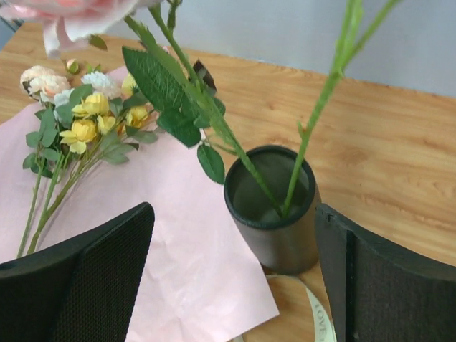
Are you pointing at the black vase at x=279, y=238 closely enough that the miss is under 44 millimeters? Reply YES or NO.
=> NO.
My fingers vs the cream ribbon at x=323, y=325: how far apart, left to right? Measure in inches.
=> 3.9 inches to the right.
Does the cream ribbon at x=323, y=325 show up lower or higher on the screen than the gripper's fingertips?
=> Lower.
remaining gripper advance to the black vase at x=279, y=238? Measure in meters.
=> Roughly 0.035 meters.
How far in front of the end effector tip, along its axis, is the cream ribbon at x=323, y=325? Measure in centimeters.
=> Roughly 1.4 centimeters.
